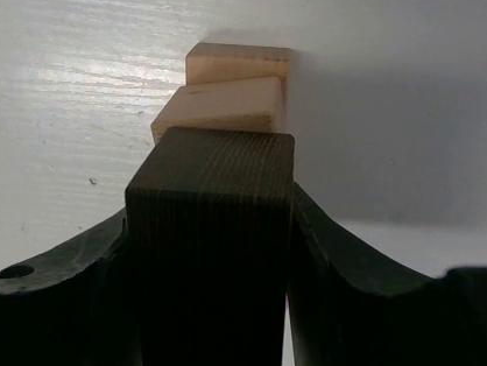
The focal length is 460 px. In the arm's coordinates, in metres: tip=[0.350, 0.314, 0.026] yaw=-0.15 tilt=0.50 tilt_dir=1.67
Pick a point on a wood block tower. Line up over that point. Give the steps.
Wood block tower: at (232, 91)
Going straight down, the gripper lands at: (227, 192)
Offset right in the picture ≈ 0.005 m
Offset up in the picture ≈ 0.039 m
Picture right, in the arm's axes = (cos(yaw), sin(yaw)) = (cos(-0.15), sin(-0.15)) = (0.989, -0.149)
Picture up, in the arm's axes = (-sin(yaw), cos(yaw)) = (0.149, 0.989)
Move = offset right · picture right + offset up · picture up = 0.005 · (0.989, -0.149) + 0.039 · (0.149, 0.989) = (0.011, 0.038) m
New position = tip + move = (0.350, 0.314) + (0.011, 0.038) = (0.361, 0.352) m
Length of the move = √(0.011² + 0.038²) = 0.040 m
Lined up before moving (within 0.02 m)? 0.040 ≥ 0.02, so no
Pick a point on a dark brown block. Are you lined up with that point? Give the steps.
Dark brown block: at (211, 254)
Going straight down, the gripper lands at: (227, 192)
Offset right in the picture ≈ 0.010 m, after correcting for the viewing angle (in raw pixels, the point is left of the landing spot)
Offset up in the picture ≈ 0.023 m, after correcting for the viewing angle (in raw pixels, the point is below the landing spot)
Picture right, in the arm's axes = (cos(yaw), sin(yaw)) = (cos(-0.15), sin(-0.15)) = (0.989, -0.149)
Picture up, in the arm's axes = (-sin(yaw), cos(yaw)) = (0.149, 0.989)
Move = offset right · picture right + offset up · picture up = 0.010 · (0.989, -0.149) + 0.023 · (0.149, 0.989) = (0.013, 0.021) m
New position = tip + move = (0.350, 0.314) + (0.013, 0.021) = (0.363, 0.335) m
Length of the move = √(0.013² + 0.021²) = 0.025 m
Lined up (within 0.02 m)? 0.025 ≥ 0.02, so no
